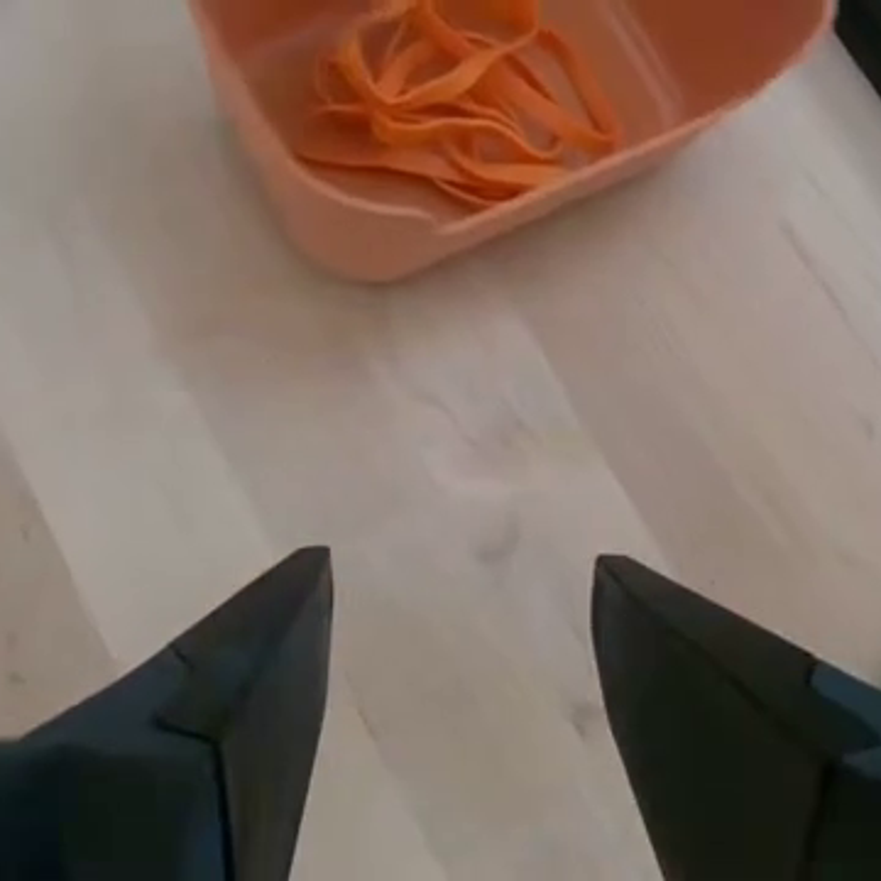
**Question:** how far is the orange basket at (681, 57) in front of gripper along the direction its pointing
Give it in inches. Tell me briefly.
**Answer:** The orange basket: 6.9 inches.

**Question:** Which direction, left or right, aligns the end effector with the orange basket? Tell me briefly.
**Answer:** My answer: right.

